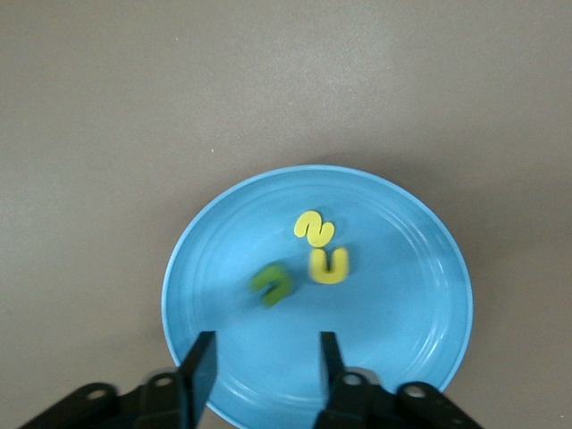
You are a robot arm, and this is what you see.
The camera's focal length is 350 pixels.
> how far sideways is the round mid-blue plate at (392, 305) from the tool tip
I'd say 8.0 centimetres right.
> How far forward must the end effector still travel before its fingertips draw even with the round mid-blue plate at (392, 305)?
Roughly 6.9 centimetres ahead of the tips.
